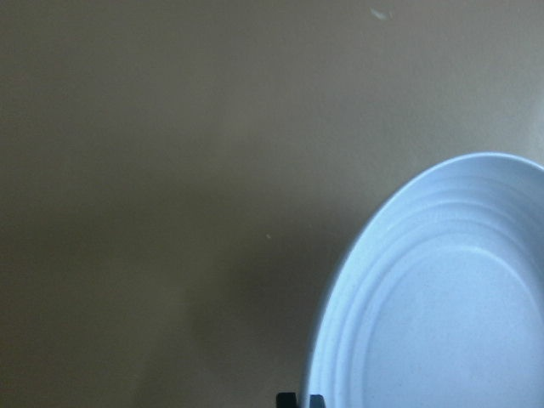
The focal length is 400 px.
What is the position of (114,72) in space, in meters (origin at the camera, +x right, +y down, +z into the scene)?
(-0.080, -0.068, 0.201)

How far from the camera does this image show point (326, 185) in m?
0.235

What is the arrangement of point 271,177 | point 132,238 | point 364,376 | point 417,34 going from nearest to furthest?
point 364,376 → point 132,238 → point 271,177 → point 417,34

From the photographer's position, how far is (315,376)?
0.553 ft

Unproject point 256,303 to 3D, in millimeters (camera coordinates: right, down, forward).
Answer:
(-9, 55, 223)

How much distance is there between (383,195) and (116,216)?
156 mm

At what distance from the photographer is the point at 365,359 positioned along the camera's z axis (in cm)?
18.5

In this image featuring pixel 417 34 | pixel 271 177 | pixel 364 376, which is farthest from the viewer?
pixel 417 34

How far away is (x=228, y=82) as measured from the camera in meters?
0.217

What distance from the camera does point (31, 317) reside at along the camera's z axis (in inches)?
7.52

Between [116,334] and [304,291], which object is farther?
[304,291]

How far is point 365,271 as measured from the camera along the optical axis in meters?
0.183

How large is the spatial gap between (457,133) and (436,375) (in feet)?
0.501

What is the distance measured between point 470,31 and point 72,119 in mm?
251

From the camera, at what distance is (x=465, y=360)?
0.668 ft

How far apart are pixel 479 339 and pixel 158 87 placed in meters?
0.214

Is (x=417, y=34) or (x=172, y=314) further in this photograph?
(x=417, y=34)

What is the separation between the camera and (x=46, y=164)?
0.631 ft

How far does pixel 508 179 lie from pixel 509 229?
31mm

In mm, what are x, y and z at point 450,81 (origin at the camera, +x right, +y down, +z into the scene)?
(116, -82, 259)

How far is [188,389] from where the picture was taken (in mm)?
213

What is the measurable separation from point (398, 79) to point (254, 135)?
0.330 feet

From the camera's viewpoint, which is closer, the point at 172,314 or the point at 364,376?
the point at 364,376
